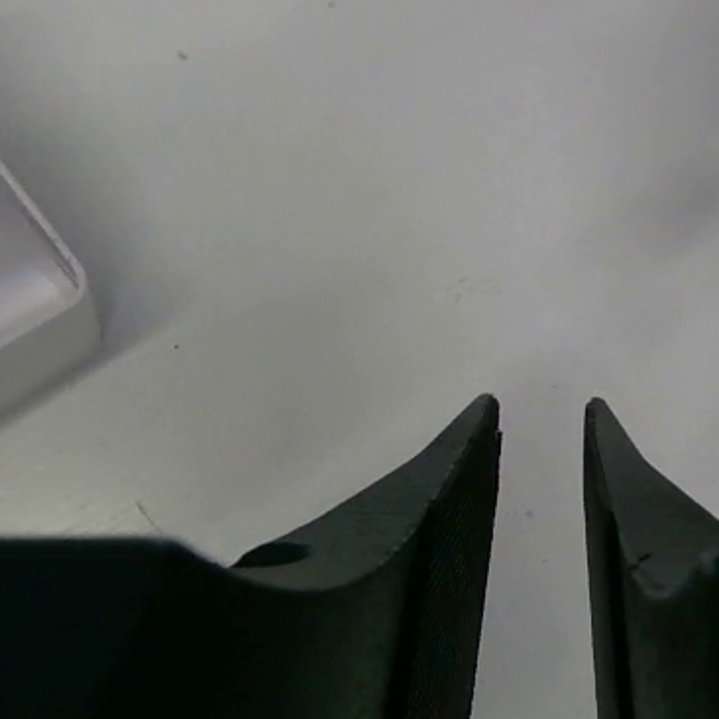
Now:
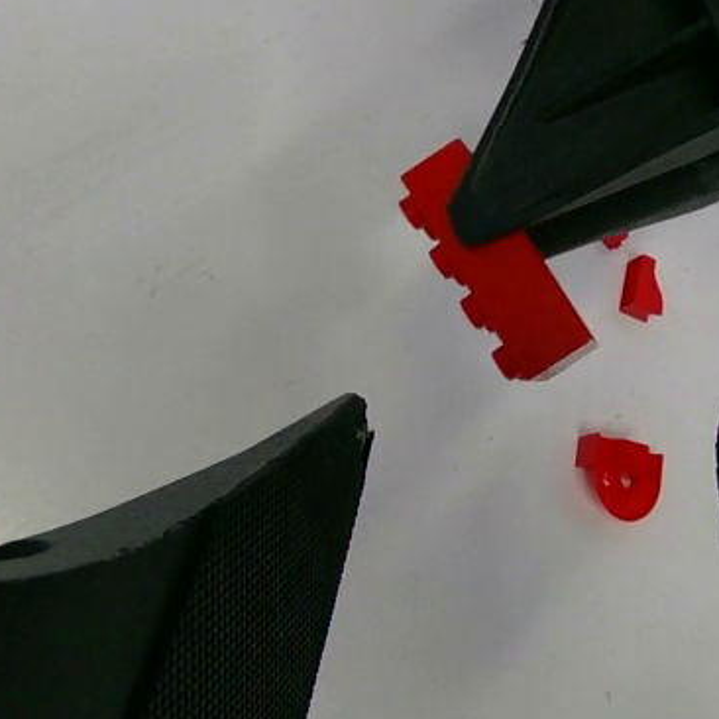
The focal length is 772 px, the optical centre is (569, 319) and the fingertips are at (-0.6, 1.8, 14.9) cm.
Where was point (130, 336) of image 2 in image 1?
[440, 335]
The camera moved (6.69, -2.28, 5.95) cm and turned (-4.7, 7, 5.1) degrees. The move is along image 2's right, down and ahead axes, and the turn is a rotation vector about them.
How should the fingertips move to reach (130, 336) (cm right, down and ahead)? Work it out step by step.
Match in image 1: (440, 335)
Lens distortion: small
With the camera's turn undone = (440, 335) rotated by (4.7, -7, -5.1) degrees = (340, 287)
Shift in x = 340 - 130 = 210 px
Pixels from centre = 340 - 569 = -229 px
Depth = (focal length * move right - pixels from centre * move ahead) / shift = (772 * 6.69 - (-229) * 5.95) / 210 = (5164.68 - (-1362.55)) / 210 = 6527.23 / 210 = 31.1 cm
Right of the camera: about -17.9 cm
Down from the camera: about 0.7 cm
From the fingertips = (right, down, depth) - fingertips = (-17.9, 0.7, 31.1) - (-0.6, 1.8, 14.9) = (-17.3, -1.1, 16.2) cm
Between the fingers? no
